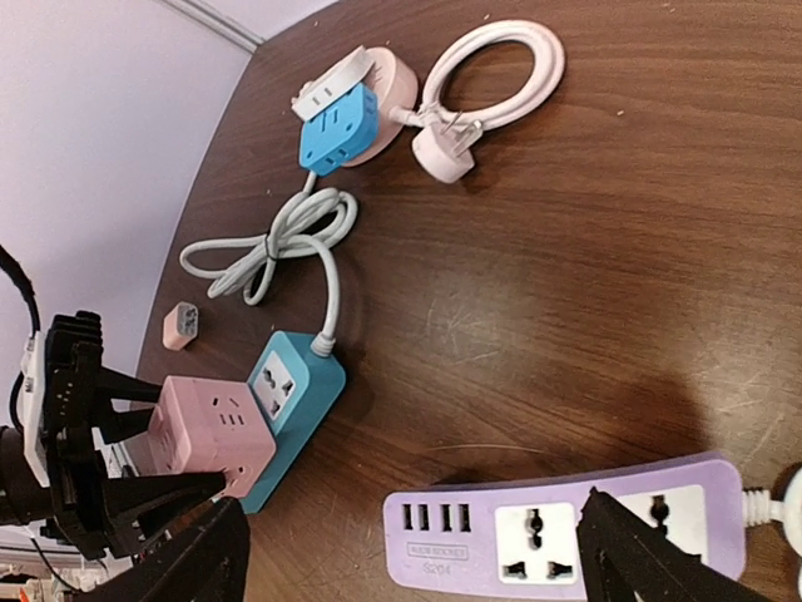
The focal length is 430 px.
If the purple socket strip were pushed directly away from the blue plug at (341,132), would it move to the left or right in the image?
right
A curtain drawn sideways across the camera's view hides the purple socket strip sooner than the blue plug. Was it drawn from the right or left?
right
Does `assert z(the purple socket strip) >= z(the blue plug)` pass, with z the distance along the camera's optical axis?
no
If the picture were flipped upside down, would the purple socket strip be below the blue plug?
no
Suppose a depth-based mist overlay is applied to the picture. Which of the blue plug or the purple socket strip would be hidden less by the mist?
the purple socket strip
